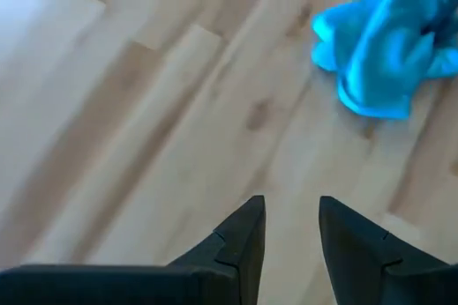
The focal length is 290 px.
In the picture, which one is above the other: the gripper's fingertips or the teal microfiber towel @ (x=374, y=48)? the teal microfiber towel @ (x=374, y=48)
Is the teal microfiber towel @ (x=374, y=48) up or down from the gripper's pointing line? up
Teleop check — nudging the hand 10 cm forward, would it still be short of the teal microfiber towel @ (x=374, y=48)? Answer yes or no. yes
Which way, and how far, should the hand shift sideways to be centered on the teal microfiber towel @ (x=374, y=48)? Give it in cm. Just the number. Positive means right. 9.3
